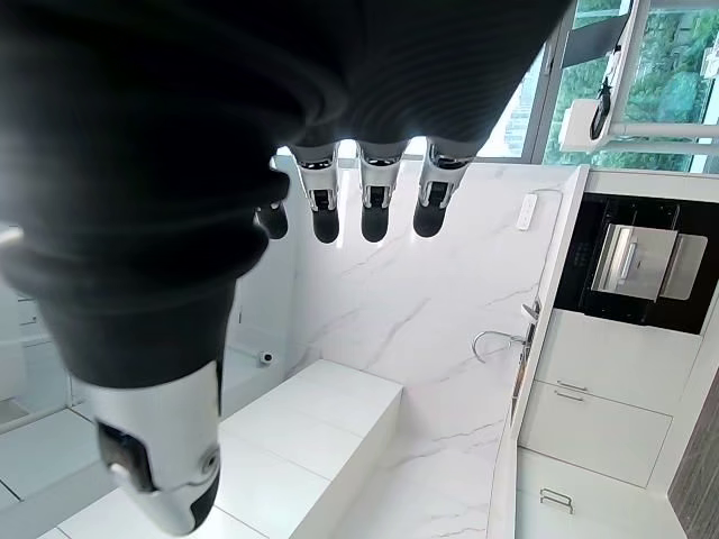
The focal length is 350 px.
Is pixel 184,377 more than 0.04 m from where the picture was taken? Reply YES or NO. YES
Is pixel 343,481 more than 0.69 m from where the picture was taken? Reply YES or NO. YES
Is pixel 588,122 more than 0.7 m from where the picture was taken? Reply YES or NO. YES
Is pixel 546,211 more than 0.9 m from where the picture was taken? Reply YES or NO. YES
